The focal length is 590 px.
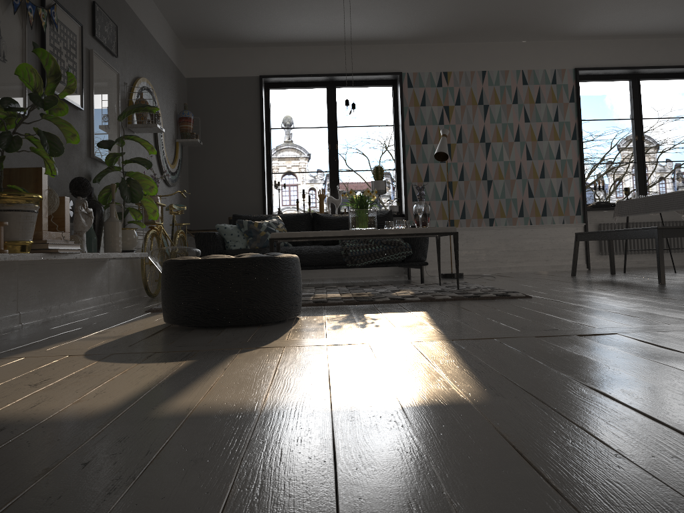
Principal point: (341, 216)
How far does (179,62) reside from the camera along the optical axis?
7.22 metres

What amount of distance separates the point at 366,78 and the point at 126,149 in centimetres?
360

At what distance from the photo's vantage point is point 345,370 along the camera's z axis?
5.68ft

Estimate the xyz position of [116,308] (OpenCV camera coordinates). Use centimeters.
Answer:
(-160, 65, 419)

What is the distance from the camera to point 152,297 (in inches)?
199

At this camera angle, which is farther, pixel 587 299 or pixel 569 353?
pixel 587 299

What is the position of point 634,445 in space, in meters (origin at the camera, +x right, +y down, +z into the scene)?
(0.50, 0.39, 1.01)

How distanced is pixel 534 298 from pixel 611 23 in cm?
484

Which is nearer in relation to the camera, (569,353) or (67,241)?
(569,353)

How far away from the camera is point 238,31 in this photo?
23.1ft

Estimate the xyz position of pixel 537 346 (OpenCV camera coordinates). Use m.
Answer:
(0.67, 0.44, 2.02)

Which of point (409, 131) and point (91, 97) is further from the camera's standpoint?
point (409, 131)

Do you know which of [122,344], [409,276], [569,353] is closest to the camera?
[569,353]

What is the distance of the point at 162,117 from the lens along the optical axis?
6.36m

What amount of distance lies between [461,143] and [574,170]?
1498 mm

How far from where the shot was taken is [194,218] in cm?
743

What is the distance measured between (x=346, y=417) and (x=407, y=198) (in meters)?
6.36

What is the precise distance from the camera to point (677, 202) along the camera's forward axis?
5376 millimetres

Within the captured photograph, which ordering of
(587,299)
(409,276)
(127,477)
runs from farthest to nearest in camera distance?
(409,276) > (587,299) > (127,477)

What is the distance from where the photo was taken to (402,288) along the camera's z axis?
197 inches

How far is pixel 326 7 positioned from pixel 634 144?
14.9 feet

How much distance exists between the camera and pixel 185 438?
1141mm

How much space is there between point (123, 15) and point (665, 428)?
522 cm
